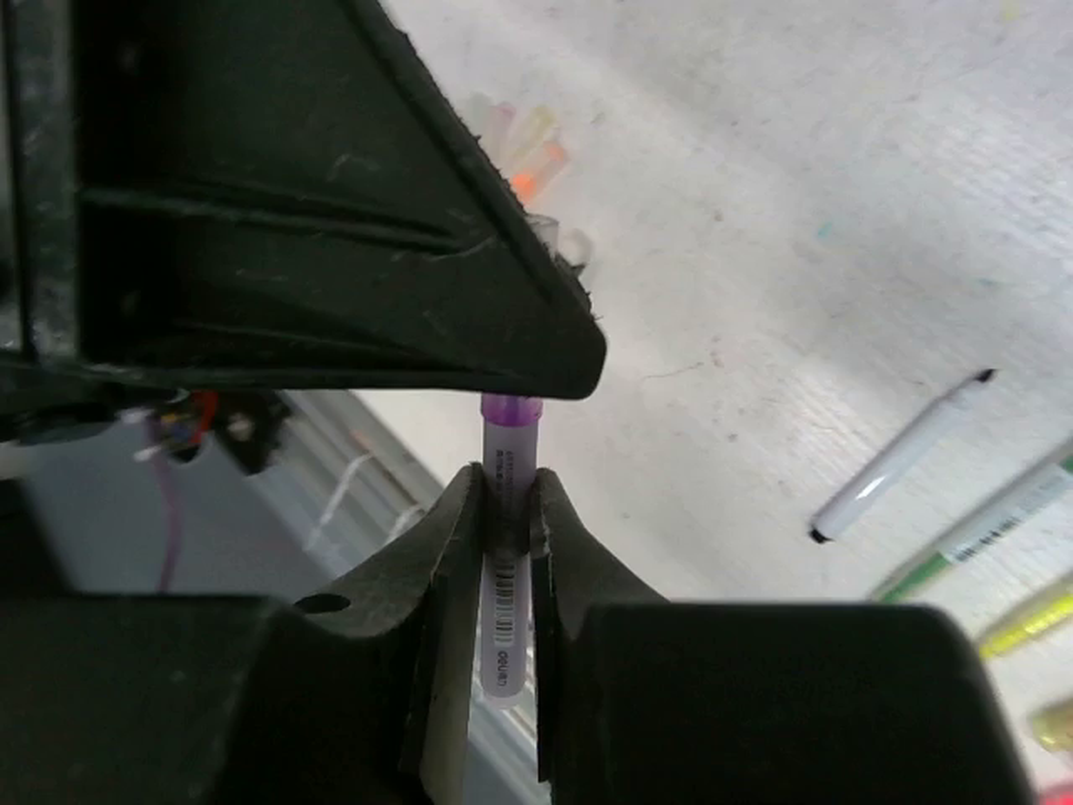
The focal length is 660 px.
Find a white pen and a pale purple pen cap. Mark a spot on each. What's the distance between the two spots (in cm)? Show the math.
White pen: at (936, 420), depth ~ 23.3 cm
Pale purple pen cap: at (500, 410), depth ~ 12.7 cm
Offset in the image plane ~ 15.0 cm
Depth offset = 23.3 - 12.7 = 10.6 cm
Distance = sqrt(offset in the image plane**2 + depth offset**2) = sqrt(15.0**2 + 10.6**2) = 18.4 cm
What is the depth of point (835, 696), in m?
0.03
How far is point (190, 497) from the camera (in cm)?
53.5
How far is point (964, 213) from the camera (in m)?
0.22
